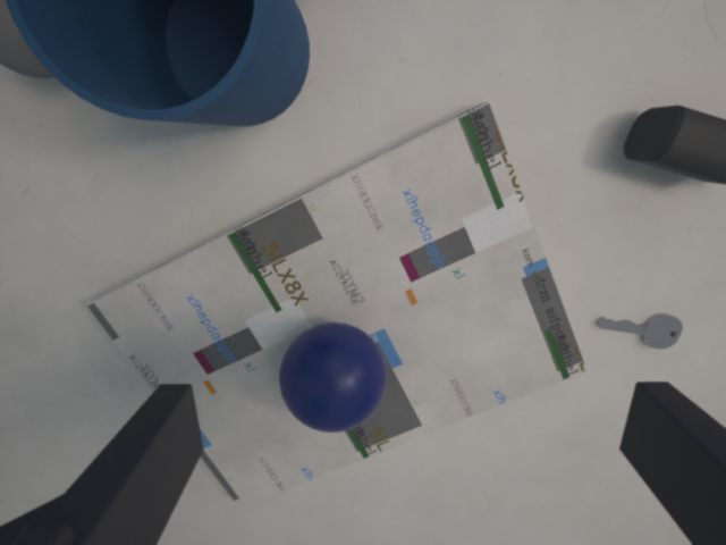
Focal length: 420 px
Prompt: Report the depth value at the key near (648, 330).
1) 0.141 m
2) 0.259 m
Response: 2

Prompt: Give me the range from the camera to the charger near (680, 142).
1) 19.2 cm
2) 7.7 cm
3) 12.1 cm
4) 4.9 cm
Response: 1

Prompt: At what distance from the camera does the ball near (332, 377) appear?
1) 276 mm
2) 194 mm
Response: 2

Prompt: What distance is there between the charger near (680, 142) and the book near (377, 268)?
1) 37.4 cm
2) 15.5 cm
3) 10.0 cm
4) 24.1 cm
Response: 2

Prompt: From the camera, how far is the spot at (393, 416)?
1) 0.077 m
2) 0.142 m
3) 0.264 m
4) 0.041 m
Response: 3

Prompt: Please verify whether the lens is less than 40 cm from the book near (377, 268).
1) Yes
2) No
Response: 1

